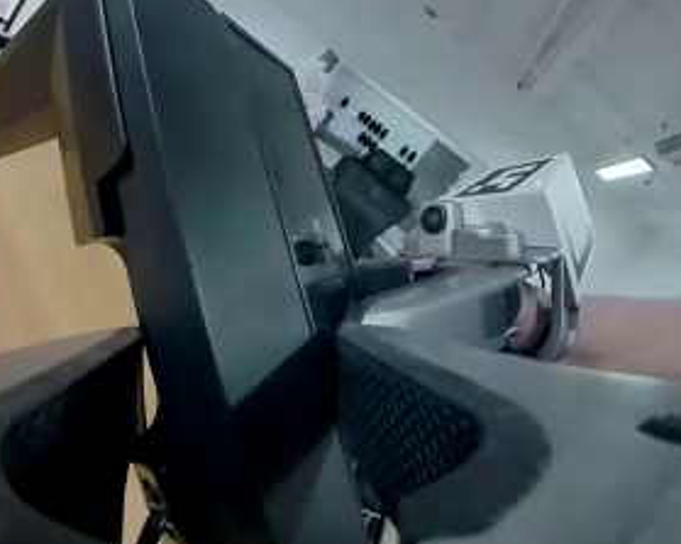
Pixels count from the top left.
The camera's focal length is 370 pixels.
What distance separates the surface at [452, 118] from the camera?
5.848 metres
I need to know which is nearer the camera, the surface at [262, 20] or the surface at [582, 245].
The surface at [582, 245]
how far away is the surface at [355, 220] from the camera in this shot
2.315 metres
So how far away from us is the surface at [540, 181] in this picture?
0.194 metres
So is the surface at [435, 230] further from the camera than 0.5 metres, would you say? Write 1 for yes and 0 for no.
0
How far back from the lens is the surface at [464, 362]?
0.077 metres
